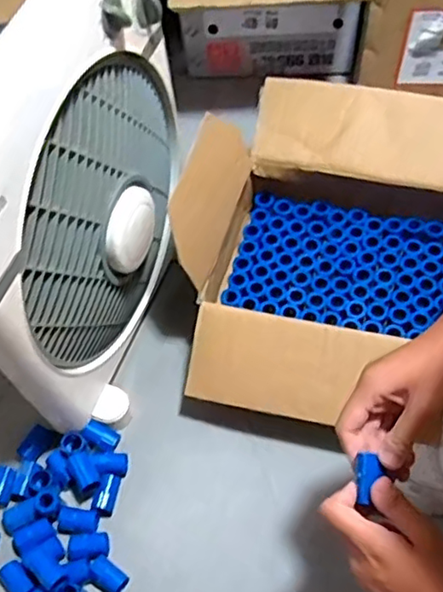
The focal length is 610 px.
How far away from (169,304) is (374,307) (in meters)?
0.253

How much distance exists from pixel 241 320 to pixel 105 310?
142 millimetres

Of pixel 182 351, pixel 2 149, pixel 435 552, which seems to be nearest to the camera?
pixel 435 552

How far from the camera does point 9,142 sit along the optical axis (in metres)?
0.441

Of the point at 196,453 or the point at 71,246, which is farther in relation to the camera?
the point at 196,453

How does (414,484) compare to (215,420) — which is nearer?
(414,484)

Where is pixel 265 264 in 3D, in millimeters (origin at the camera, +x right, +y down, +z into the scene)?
(54, -32, 742)

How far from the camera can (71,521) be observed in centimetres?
61.1

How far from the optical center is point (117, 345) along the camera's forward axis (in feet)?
2.171

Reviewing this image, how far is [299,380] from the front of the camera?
24.71 inches

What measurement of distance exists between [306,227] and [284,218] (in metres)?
0.029

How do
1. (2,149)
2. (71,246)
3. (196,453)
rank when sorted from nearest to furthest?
1. (2,149)
2. (71,246)
3. (196,453)

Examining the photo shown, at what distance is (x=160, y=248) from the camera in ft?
2.282

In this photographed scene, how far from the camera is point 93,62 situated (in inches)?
20.08

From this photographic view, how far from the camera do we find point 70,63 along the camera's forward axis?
48.9 centimetres

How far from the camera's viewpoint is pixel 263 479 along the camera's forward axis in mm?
625

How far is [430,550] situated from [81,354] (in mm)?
375

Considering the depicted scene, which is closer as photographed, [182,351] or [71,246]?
[71,246]

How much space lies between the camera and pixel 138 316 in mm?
694

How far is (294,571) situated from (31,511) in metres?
0.281

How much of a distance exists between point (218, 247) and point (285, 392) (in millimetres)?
173

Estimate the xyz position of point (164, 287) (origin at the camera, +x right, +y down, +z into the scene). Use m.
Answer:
(-0.070, -0.004, 0.780)

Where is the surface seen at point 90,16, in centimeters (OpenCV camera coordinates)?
(-9.5, -20.0, 49.6)
